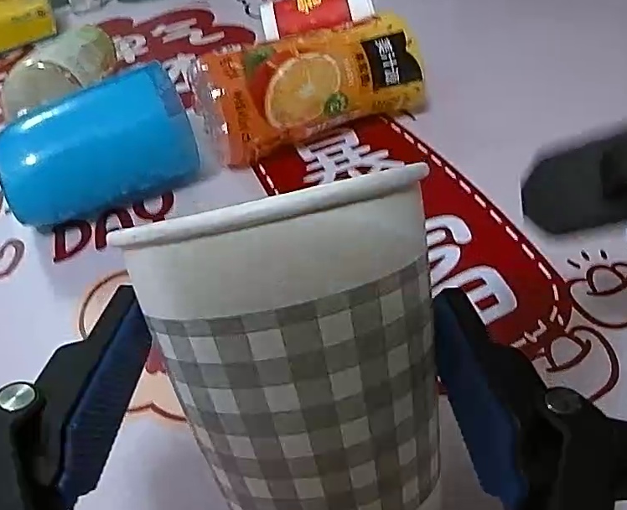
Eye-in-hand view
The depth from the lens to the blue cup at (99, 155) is 9.1 in.
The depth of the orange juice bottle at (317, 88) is 10.1 in.
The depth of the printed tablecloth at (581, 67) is 13.6 in.
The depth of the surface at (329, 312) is 3.4 in.
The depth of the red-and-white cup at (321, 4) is 12.6 in.
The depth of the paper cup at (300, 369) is 3.5 in.
